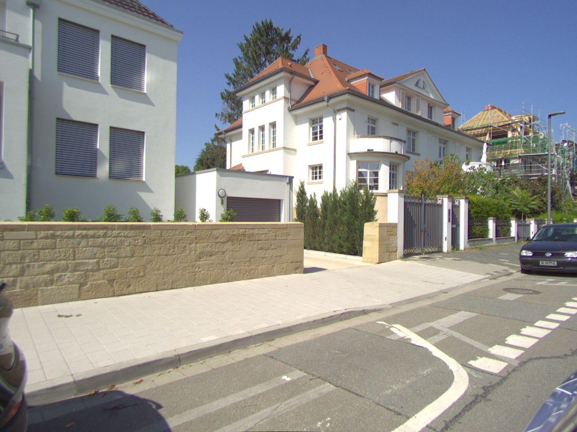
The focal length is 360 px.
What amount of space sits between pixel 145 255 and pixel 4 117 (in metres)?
5.66

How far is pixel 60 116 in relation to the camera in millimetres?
10709

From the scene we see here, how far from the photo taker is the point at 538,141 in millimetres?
37383

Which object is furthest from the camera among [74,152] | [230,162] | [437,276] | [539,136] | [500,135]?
[500,135]

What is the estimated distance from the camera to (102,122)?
11.5 metres

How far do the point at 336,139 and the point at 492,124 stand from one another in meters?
29.1

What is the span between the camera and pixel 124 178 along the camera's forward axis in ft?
39.9

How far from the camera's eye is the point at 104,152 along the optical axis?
11519mm

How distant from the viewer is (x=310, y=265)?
1085 centimetres

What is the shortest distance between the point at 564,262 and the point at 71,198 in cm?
1431

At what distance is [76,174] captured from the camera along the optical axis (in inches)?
437

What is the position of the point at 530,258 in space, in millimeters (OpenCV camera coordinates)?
(6895, 1166, 10394)

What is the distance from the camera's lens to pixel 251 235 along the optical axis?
8160mm

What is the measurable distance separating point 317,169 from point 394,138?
4.95 metres

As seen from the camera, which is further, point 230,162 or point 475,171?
point 230,162

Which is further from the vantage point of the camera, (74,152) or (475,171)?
(475,171)

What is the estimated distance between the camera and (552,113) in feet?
51.1

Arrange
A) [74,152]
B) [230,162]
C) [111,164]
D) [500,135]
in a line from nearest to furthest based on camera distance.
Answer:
1. [74,152]
2. [111,164]
3. [230,162]
4. [500,135]

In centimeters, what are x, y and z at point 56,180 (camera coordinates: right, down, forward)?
(-703, -105, 1065)

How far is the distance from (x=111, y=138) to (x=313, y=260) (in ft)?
25.7

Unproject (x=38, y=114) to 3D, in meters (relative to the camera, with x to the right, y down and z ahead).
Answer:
(-7.36, -2.88, 10.33)

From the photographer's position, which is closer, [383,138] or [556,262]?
[556,262]

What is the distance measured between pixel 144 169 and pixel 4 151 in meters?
4.24
